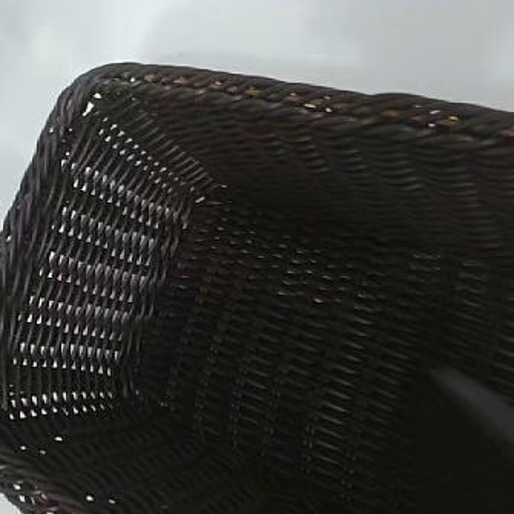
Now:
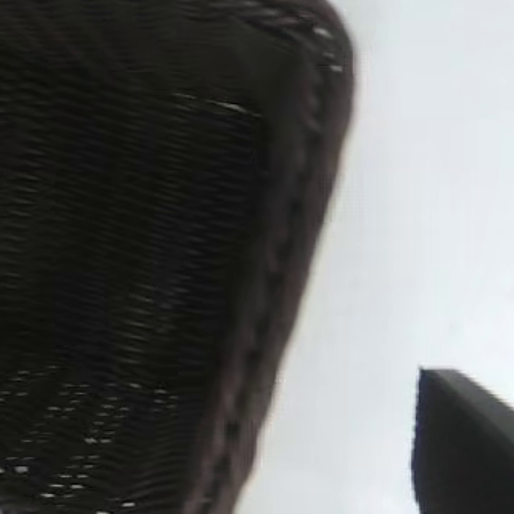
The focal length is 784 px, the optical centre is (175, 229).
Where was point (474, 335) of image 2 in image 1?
out of view
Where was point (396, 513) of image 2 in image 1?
out of view
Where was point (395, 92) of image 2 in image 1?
out of view
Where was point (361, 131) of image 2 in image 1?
out of view
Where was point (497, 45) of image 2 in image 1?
out of view
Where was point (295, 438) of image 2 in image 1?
out of view
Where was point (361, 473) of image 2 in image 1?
out of view
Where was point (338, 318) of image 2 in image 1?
out of view
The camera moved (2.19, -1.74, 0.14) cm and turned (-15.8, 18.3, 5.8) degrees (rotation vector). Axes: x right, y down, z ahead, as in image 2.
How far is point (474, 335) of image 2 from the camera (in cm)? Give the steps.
Match in image 1: out of view, so can't triangulate
Depth: about 29.5 cm
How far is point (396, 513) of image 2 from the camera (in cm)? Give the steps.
Match in image 1: out of view, so can't triangulate
Depth: about 30.4 cm
